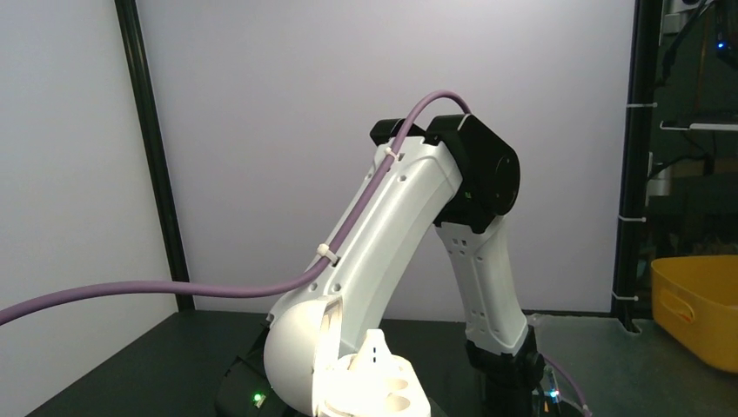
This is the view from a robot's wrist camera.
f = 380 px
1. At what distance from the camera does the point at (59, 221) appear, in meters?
Somewhere near 0.689m.
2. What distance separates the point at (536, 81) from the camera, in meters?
0.706m or so.
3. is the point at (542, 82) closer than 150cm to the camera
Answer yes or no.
yes
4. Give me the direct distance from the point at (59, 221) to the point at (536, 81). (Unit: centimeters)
Best guess: 92.2cm.
